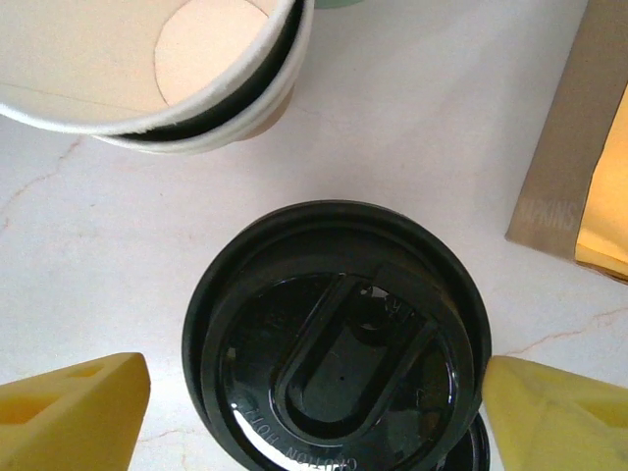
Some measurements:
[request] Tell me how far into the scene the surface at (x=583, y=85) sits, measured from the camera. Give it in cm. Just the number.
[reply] 17.9
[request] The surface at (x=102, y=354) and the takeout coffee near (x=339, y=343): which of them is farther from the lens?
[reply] surface at (x=102, y=354)
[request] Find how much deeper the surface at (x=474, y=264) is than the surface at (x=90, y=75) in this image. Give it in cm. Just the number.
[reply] 9.1
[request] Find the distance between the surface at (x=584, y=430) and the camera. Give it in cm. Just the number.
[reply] 6.2
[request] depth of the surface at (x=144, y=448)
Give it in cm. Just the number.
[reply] 23.8
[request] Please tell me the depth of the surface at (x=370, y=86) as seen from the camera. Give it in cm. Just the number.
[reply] 20.4
